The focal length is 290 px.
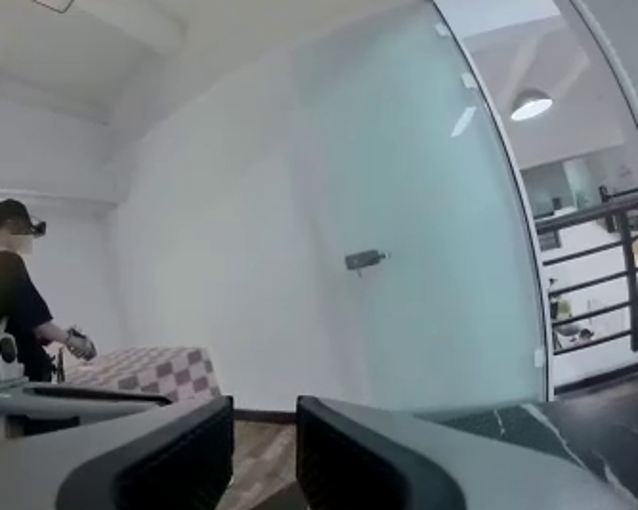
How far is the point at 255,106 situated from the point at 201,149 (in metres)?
0.50

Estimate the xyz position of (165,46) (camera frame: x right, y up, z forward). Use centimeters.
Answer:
(-124.0, 179.6, 191.8)

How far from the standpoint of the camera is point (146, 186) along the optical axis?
2.05 metres

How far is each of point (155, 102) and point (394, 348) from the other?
2.57 m

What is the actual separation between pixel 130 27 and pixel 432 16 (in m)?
2.19

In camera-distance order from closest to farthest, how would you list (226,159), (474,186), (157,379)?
(157,379)
(474,186)
(226,159)

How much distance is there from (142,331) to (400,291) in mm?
2028

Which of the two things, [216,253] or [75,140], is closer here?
[216,253]

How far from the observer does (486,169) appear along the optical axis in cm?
130.5

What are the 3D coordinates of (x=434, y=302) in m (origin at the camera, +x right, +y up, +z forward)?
(0.570, -0.231, 1.390)

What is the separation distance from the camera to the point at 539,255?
1240 millimetres

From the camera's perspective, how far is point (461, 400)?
136.0cm

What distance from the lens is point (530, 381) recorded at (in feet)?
4.13

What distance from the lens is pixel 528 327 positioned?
4.149 feet

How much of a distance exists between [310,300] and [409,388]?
28.02 inches

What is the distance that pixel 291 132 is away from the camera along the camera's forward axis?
1610 mm

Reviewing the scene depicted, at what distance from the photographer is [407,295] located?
4.685 ft

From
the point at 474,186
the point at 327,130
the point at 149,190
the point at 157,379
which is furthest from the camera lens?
the point at 149,190

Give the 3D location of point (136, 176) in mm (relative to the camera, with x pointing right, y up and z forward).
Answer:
(-1525, 680, 2097)

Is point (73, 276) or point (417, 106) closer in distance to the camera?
point (417, 106)

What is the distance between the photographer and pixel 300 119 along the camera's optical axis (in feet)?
5.21

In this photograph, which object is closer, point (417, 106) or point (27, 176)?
point (417, 106)

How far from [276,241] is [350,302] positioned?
0.55m
